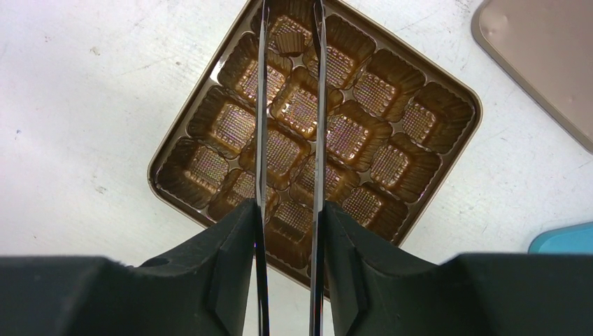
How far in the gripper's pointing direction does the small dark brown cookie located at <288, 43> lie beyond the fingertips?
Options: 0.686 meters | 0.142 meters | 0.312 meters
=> 0.142 meters
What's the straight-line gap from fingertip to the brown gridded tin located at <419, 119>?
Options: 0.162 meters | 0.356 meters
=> 0.162 meters
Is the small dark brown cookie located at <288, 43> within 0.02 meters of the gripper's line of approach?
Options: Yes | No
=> Yes
